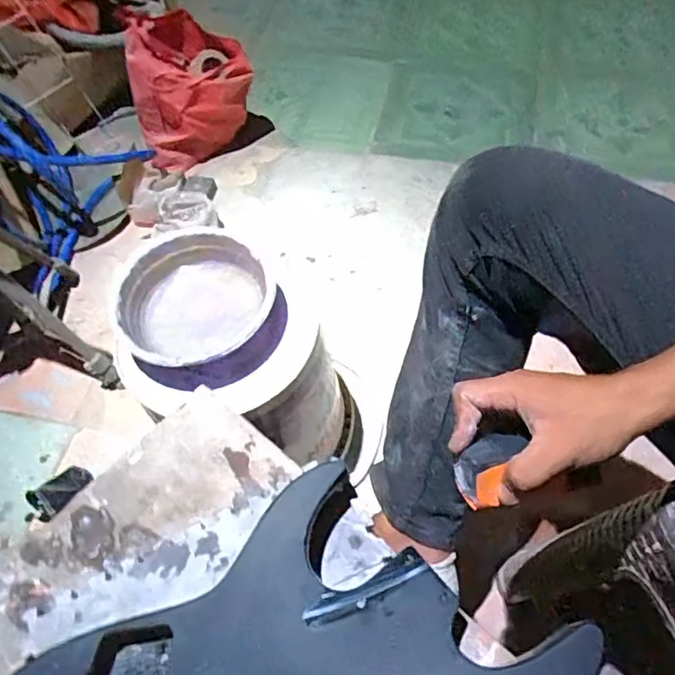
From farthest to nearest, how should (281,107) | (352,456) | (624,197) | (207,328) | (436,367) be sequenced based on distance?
(281,107) > (352,456) > (207,328) > (436,367) > (624,197)

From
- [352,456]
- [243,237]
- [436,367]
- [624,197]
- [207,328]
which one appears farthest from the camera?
[243,237]

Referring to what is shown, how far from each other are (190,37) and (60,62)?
30.4 centimetres

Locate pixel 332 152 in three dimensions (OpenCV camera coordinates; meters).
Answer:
(-0.012, -0.447, 1.369)

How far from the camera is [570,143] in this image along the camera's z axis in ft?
4.59

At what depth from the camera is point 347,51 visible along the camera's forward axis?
1.52 m

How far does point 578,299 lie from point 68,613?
50.7cm

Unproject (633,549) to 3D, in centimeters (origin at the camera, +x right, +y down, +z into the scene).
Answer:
(26.4, 18.8, 49.1)

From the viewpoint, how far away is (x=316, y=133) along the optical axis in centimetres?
145.9

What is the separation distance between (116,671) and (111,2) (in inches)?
59.37

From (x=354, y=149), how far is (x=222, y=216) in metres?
0.38

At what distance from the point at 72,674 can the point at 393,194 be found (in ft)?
3.47

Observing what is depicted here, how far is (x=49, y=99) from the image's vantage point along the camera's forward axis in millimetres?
1314

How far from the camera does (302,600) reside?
0.43 meters

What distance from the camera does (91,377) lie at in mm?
1090

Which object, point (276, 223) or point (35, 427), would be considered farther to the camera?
point (276, 223)

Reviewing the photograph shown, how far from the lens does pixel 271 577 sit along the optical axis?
441mm

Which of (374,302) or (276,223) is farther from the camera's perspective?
(276,223)

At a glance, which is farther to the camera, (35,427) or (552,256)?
(35,427)

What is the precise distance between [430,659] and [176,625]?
19.4 centimetres

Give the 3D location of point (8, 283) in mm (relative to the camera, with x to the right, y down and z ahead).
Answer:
(-523, -86, 912)

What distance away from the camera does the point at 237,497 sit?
0.54m

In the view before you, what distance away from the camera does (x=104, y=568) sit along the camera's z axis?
1.661 feet
